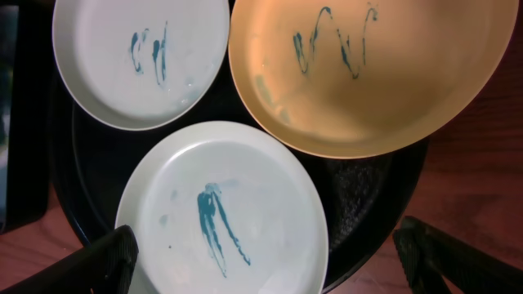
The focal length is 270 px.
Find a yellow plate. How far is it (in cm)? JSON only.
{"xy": [368, 73], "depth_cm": 20.1}
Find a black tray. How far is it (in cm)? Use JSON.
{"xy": [359, 196], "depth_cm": 20.7}
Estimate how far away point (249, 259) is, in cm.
21.5
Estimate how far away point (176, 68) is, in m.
0.25
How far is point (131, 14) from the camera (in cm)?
26.0
